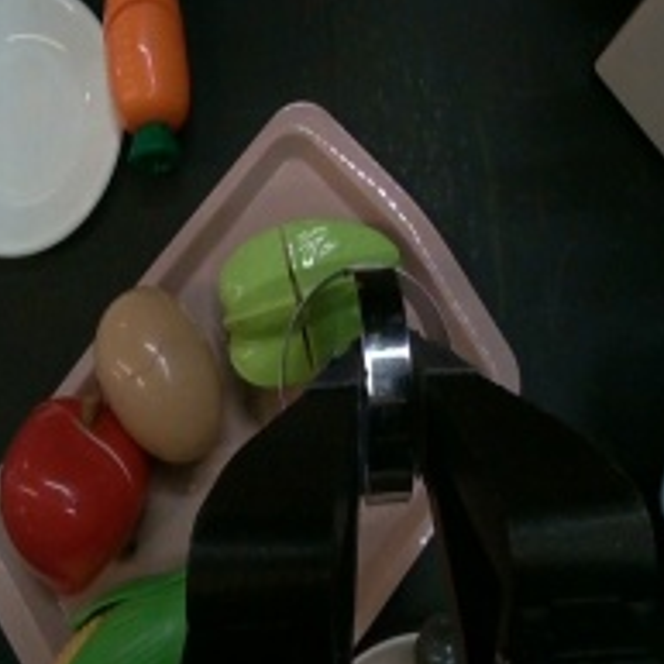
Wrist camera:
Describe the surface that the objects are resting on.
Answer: A dark, nearly black tabletop
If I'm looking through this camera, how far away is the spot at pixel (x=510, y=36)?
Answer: Approx. 239 mm.
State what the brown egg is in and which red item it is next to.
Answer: The brown egg is in the pink tray, next to the red toy apple.
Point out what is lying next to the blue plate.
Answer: The plate is white, not blue, and an orange toy carrot is lying next to it.
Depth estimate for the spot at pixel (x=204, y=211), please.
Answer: Approx. 231 mm.
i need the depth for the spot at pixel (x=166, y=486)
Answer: Approx. 234 mm.
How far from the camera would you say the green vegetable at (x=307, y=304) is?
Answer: Approx. 203 mm.
